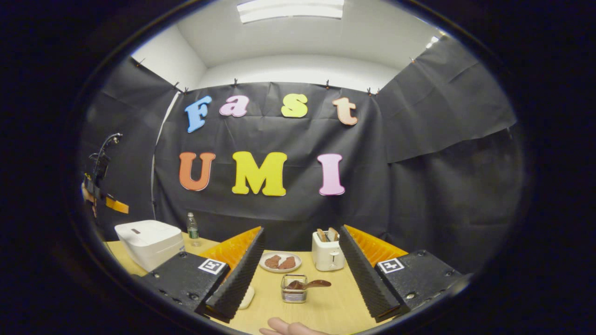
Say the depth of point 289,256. 655 mm.
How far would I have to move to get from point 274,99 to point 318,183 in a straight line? 814 mm.
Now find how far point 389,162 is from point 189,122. 1625 mm.
